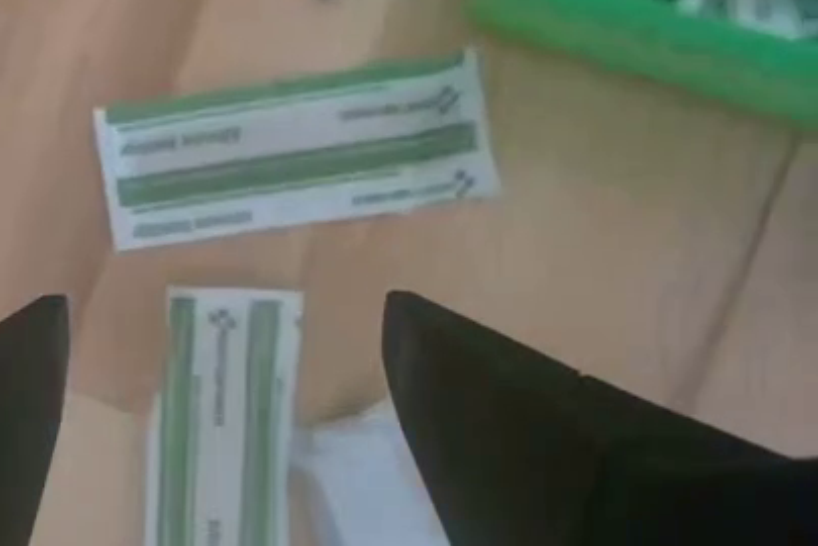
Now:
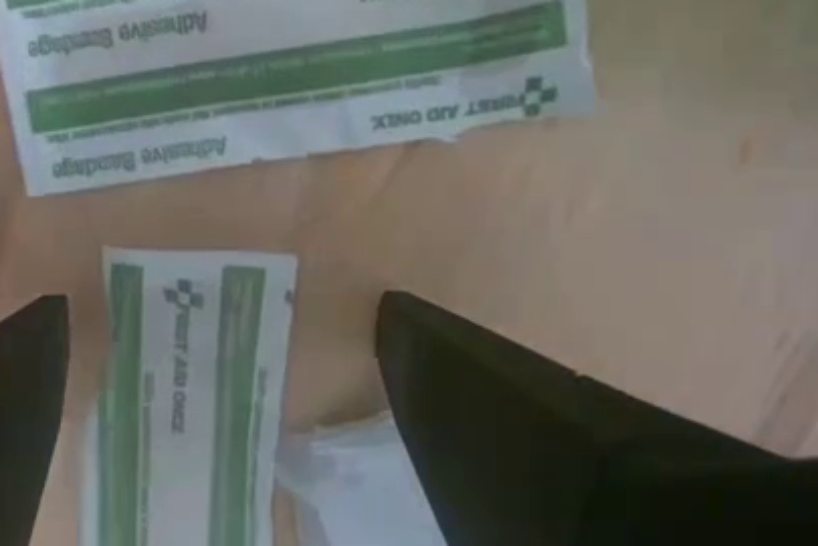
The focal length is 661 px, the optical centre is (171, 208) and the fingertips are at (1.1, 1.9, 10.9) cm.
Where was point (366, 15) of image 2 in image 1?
[346, 130]
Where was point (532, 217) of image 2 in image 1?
[466, 266]
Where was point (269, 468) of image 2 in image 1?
[285, 452]
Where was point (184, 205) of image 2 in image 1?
[224, 256]
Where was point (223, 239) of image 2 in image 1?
[250, 280]
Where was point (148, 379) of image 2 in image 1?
[197, 380]
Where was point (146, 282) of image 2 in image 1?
[197, 310]
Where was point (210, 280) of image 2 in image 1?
[241, 309]
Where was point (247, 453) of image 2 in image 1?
[269, 441]
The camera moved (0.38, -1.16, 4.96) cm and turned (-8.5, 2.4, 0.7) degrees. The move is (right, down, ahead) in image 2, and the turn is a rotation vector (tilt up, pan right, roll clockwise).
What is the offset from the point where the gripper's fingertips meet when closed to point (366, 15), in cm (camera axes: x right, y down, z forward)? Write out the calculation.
Match in image 1: (346, 130)
Lens distortion: small
With the camera's turn undone = (346, 130) rotated by (8.5, -2.4, -0.7) degrees = (320, 27)
Parallax in x = 320 - 366 = -46 px
Pixels from centre = 320 - 171 = 149 px
Depth = (focal length * move right - pixels from centre * move ahead) / parallax = (661 * 0.38 - 149 * 4.96) / (-46) = (251.18 - 739.04) / (-46) = -487.86 / (-46) = 10.6 cm
Right of the camera = (x - centre x) * depth / focal length = (366 - 171) * 10.6 / 661 = 3.1 cm
Down from the camera = (y - centre y) * depth / focal length = (15 - 208) * 10.6 / 661 = -3.1 cm
From the fingertips = (right, down, depth) - fingertips = (3.1, -3.1, 10.6) - (1.1, 1.9, 10.9) = (2.0, -5.0, -0.3) cm
Would the fingertips close on that exact spot? no
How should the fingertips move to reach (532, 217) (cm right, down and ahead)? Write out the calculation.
Match in image 1: (466, 266)
Lens distortion: small
With the camera's turn undone = (466, 266) rotated by (8.5, -2.4, -0.7) degrees = (433, 164)
Parallax in x = 433 - 532 = -99 px
Pixels from centre = 433 - 171 = 262 px
Depth = (focal length * move right - pixels from centre * move ahead) / parallax = (661 * 0.38 - 262 * 4.96) / (-99) = (251.18 - 1299.52) / (-99) = -1048.34 / (-99) = 10.6 cm
Right of the camera = (x - centre x) * depth / focal length = (532 - 171) * 10.6 / 661 = 5.8 cm
Down from the camera = (y - centre y) * depth / focal length = (217 - 208) * 10.6 / 661 = 0.1 cm
From the fingertips = (right, down, depth) - fingertips = (5.8, 0.1, 10.6) - (1.1, 1.9, 10.9) = (4.7, -1.8, -0.3) cm
Would the fingertips close on that exact spot? maybe
